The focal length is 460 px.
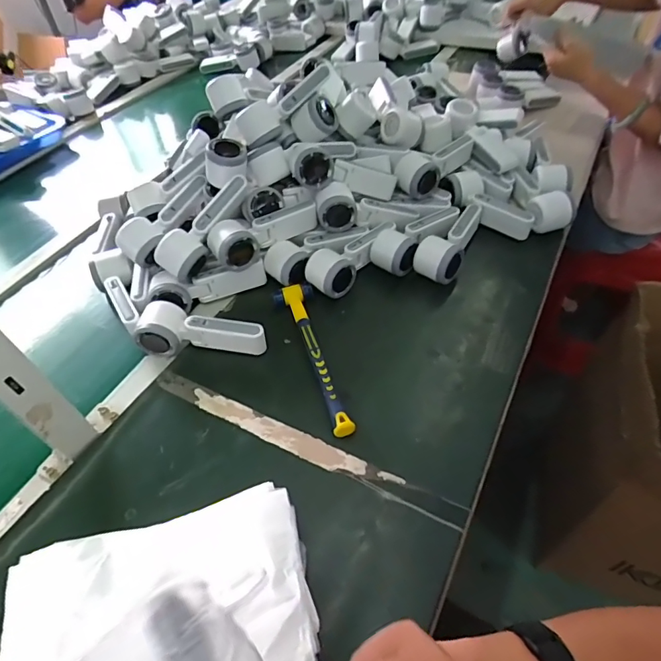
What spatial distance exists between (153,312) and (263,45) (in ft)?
3.283

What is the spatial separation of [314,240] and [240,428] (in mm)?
305

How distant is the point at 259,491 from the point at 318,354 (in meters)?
0.189

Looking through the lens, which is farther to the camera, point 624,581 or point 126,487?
point 624,581

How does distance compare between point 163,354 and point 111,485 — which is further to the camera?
point 163,354

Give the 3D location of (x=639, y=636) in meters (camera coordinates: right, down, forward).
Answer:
(0.222, 0.220, 0.333)

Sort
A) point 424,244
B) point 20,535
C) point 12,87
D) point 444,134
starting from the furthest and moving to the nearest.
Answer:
point 12,87 → point 444,134 → point 424,244 → point 20,535

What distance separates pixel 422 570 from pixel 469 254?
44.7 centimetres

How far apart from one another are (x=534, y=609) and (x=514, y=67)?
122.6 centimetres

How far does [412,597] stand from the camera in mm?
419

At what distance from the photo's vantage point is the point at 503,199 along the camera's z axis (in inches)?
29.61

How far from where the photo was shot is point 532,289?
0.650 meters

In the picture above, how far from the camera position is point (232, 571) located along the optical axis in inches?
15.81

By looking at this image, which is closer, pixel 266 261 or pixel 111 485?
pixel 111 485

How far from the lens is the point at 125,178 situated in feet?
3.720

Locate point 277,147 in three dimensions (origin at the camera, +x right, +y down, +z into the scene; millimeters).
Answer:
(-81, -279, 705)

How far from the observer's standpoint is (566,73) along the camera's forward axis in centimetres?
82.2

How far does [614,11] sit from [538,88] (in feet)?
1.121

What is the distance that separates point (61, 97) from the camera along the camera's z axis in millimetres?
1129

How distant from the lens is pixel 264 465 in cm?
50.6

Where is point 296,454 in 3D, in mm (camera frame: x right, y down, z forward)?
(-38, 137, 515)

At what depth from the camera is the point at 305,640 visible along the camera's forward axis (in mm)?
362

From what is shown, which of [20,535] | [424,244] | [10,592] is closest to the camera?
[10,592]
